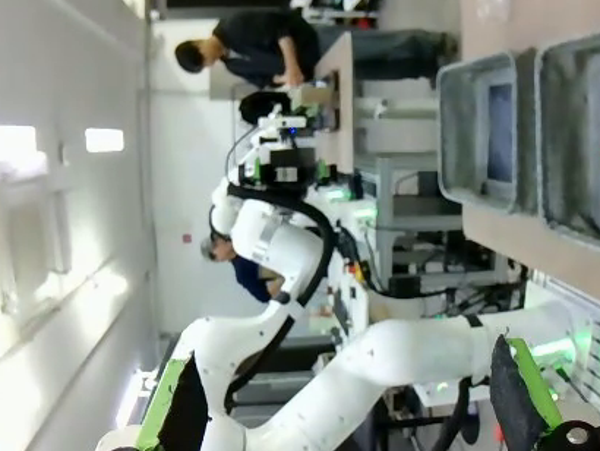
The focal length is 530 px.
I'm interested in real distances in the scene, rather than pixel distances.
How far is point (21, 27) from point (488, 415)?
142.66 inches

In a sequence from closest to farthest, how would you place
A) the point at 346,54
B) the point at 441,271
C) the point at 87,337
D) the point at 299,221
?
the point at 299,221, the point at 346,54, the point at 441,271, the point at 87,337

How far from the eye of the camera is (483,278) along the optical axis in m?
2.526

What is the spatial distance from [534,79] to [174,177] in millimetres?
5333

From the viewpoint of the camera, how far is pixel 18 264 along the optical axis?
258.4 centimetres

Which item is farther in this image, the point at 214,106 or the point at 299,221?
the point at 214,106

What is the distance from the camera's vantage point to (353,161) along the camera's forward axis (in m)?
2.279

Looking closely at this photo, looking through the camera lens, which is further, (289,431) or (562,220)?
(289,431)

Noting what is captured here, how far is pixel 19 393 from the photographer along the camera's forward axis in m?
2.411

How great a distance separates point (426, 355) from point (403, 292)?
1.706 meters

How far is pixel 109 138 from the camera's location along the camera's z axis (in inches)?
166.93

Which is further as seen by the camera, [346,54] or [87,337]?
[87,337]

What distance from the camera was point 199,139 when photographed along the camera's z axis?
18.499ft

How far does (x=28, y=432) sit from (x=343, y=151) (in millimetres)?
2157

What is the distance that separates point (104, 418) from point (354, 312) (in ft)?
7.391

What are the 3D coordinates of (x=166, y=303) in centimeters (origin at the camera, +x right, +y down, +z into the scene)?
(-148.9, 86.7, 579.3)

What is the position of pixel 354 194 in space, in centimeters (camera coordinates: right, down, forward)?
(28.4, -16.3, 277.8)

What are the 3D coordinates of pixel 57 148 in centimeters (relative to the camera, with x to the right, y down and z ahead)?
(-157.6, -49.1, 322.0)

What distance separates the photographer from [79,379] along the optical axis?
3301 mm

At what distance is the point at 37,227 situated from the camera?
2.861 m

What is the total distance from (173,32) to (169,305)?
2.974 metres

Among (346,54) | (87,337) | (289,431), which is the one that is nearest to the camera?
(289,431)

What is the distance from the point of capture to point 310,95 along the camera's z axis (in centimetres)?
250.8
